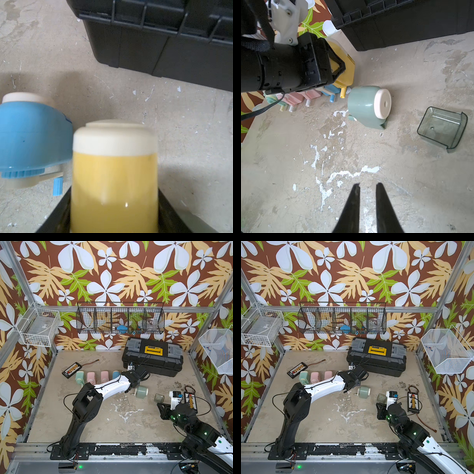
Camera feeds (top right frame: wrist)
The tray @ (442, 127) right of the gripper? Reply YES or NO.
YES
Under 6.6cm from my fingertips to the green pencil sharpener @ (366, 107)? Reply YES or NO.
NO
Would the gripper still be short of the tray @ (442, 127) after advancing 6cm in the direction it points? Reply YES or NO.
YES
